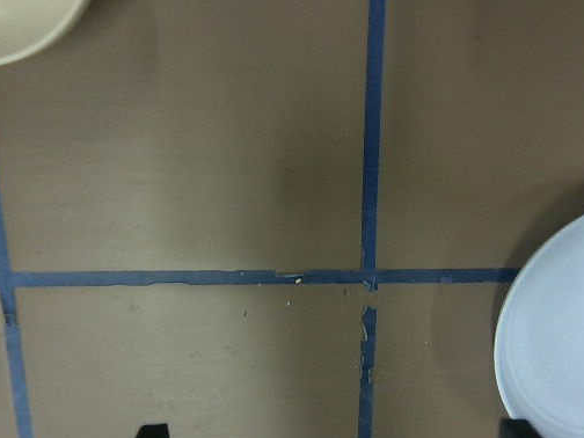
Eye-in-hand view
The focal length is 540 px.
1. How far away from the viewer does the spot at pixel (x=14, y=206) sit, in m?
0.335
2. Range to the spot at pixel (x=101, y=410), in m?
0.366
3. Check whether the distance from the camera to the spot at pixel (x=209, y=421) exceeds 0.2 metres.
Yes
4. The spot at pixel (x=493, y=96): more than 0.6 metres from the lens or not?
No
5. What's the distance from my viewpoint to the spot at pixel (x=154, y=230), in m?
0.343
